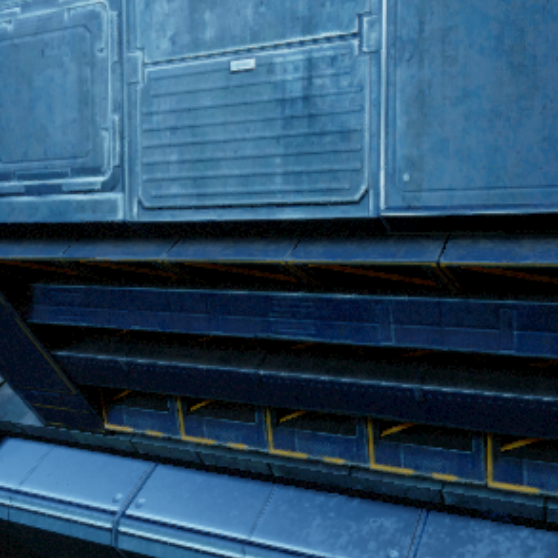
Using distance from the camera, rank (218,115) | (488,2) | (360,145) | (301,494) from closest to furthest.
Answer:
(488,2) → (360,145) → (218,115) → (301,494)

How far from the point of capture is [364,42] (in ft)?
5.89

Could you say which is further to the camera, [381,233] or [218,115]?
[218,115]

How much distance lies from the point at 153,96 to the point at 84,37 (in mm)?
393

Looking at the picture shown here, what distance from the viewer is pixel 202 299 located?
2377 mm

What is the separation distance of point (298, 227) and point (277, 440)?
1.17 m

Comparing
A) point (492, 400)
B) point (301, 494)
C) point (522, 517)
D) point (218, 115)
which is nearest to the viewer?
point (492, 400)

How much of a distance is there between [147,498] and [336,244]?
1924mm

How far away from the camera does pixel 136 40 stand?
7.44 ft

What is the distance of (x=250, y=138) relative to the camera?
2.02 meters

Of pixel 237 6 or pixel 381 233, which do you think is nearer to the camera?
pixel 381 233

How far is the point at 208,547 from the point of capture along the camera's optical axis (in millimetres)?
2824

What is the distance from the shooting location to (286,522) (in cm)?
275

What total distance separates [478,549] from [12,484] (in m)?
2.57

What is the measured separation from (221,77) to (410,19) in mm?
660

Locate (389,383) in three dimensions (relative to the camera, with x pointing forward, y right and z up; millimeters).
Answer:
(2132, 405, -377)

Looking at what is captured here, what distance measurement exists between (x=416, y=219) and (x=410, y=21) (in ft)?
1.83

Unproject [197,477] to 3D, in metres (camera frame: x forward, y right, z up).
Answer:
(3.17, -0.38, -1.00)

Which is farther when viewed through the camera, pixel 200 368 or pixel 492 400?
pixel 200 368

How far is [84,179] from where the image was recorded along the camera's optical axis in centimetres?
242

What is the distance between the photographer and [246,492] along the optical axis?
2.97 m

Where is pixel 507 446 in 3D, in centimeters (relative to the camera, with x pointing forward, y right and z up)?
(219, 88, -64)

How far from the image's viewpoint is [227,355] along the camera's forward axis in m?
2.59
